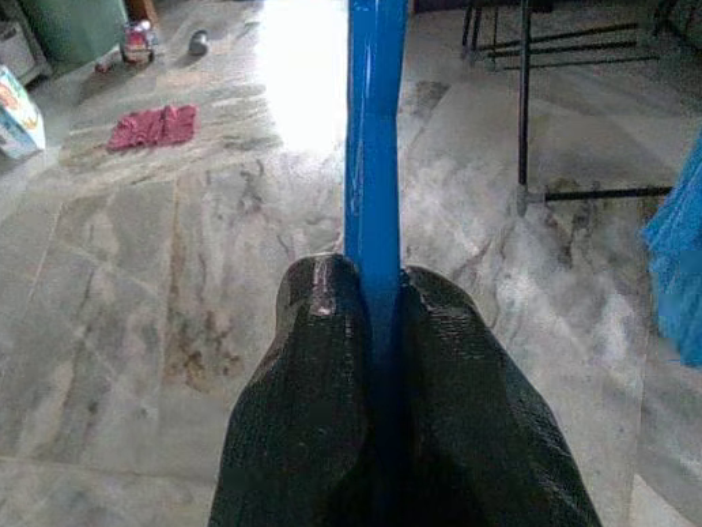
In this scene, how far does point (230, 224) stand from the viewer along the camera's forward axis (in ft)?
4.07

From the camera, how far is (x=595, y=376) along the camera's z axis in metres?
0.88

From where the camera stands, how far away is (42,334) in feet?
3.41

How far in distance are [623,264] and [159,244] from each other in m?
0.95

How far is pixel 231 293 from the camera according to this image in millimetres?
1077

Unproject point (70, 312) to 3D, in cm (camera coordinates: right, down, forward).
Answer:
(-55.4, 9.6, 107.6)

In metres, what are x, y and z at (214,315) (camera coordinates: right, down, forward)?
(-0.257, 0.097, 1.038)

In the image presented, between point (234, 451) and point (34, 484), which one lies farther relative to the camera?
point (34, 484)

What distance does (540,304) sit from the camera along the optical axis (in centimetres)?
99.4

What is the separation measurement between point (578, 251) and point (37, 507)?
1.02 metres

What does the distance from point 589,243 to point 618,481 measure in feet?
1.59

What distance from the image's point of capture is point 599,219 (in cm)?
114.7

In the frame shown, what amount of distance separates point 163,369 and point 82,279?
0.34 metres

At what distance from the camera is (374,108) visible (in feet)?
0.30

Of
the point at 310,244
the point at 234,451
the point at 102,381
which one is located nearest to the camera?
the point at 234,451

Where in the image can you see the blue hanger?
[376, 101]

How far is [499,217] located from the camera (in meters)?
1.18

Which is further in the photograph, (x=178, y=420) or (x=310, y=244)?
(x=310, y=244)
